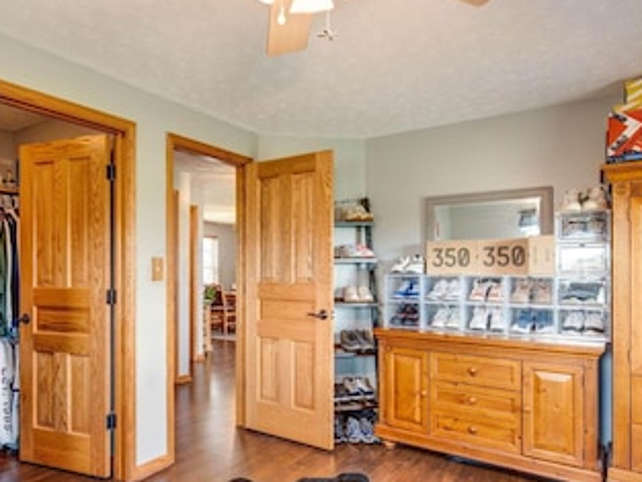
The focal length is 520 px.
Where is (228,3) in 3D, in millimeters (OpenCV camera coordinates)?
(-388, -958, 2148)

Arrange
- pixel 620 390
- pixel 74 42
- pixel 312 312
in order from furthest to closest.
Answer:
pixel 312 312 → pixel 620 390 → pixel 74 42

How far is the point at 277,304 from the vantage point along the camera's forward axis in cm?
388

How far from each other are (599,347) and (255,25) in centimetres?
253

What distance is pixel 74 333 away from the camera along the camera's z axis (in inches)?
122

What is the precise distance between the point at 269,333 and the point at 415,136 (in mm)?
1911

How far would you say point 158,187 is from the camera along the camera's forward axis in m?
3.25

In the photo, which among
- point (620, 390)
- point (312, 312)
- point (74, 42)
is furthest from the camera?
point (312, 312)

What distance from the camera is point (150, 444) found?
3118 mm

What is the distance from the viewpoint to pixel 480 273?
3597 mm

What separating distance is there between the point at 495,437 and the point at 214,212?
22.5 feet

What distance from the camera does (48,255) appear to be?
3.24m

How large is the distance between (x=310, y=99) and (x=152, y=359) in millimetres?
1942

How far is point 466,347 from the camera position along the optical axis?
3.42m

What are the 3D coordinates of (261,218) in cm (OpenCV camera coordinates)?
(-48, -16, 399)

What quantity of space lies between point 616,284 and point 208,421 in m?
3.12

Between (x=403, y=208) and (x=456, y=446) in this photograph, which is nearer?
(x=456, y=446)

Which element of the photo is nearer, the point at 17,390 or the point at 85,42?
the point at 85,42

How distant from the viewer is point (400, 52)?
272cm

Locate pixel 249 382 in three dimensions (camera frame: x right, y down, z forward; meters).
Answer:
(-0.58, 1.12, 4.03)

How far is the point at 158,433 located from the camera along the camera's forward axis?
3.19 meters

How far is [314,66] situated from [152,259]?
59.2 inches

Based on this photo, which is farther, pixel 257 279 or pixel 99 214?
pixel 257 279
